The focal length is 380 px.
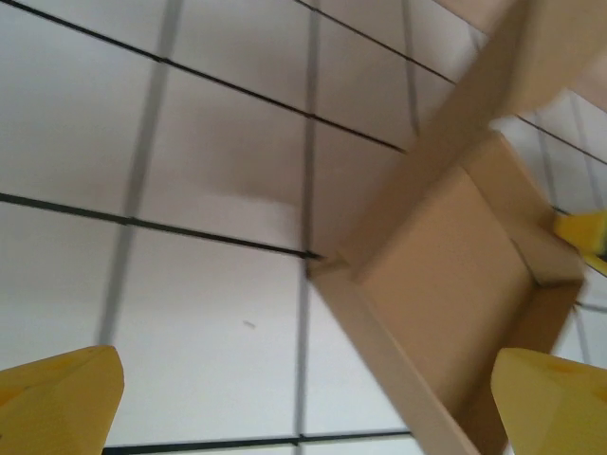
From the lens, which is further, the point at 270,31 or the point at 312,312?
the point at 270,31

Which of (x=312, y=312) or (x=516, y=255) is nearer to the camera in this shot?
(x=312, y=312)

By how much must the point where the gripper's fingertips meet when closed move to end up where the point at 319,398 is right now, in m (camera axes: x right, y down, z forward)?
(0.008, 0.059, 0.112)

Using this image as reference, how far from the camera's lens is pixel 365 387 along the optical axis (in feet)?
0.731

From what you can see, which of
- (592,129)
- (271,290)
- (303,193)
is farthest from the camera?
(592,129)

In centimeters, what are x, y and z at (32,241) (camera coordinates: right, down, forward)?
(-11.7, 0.5, 16.2)

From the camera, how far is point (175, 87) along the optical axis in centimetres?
21.6

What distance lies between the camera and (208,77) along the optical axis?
0.751 feet

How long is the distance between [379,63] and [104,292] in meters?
0.273

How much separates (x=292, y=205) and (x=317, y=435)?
131 millimetres

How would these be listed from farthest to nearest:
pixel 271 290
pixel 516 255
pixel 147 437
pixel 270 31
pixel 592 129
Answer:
pixel 592 129, pixel 516 255, pixel 270 31, pixel 271 290, pixel 147 437

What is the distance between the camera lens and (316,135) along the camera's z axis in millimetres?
259

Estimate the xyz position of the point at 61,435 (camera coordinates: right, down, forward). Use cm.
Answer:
(-4.7, 4.0, 7.3)

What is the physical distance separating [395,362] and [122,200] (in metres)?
0.162

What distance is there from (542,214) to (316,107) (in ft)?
0.672

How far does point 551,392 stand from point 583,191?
0.469 m

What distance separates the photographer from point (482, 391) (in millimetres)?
265

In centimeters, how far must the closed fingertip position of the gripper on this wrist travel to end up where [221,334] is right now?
10.7

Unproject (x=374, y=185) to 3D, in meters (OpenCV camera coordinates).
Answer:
(0.053, -0.032, 0.272)

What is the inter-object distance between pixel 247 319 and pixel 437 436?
0.123m

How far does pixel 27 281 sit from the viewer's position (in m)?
0.157

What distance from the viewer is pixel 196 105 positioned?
0.721ft

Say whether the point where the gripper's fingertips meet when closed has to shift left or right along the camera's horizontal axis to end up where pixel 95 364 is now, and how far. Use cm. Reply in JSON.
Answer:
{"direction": "left", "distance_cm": 4.8}

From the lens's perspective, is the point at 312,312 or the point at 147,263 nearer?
the point at 147,263

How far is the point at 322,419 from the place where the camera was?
0.669 ft

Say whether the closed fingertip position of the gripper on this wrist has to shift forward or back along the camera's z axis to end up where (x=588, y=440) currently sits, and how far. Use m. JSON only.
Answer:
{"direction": "back", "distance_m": 0.029}

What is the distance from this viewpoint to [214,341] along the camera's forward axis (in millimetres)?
188
